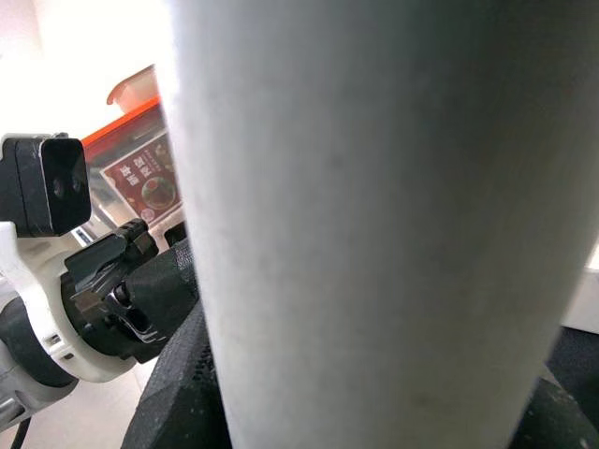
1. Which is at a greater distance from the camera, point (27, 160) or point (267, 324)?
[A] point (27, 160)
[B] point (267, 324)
A
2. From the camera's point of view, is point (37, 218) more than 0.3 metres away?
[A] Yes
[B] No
B
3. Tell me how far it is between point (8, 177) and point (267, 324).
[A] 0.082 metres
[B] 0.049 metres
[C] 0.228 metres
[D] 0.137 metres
D
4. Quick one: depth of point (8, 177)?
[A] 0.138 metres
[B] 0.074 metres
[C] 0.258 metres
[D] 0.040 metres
A
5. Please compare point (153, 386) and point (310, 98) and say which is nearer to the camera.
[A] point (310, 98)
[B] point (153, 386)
A
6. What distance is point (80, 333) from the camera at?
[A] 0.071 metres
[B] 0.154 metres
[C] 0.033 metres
B
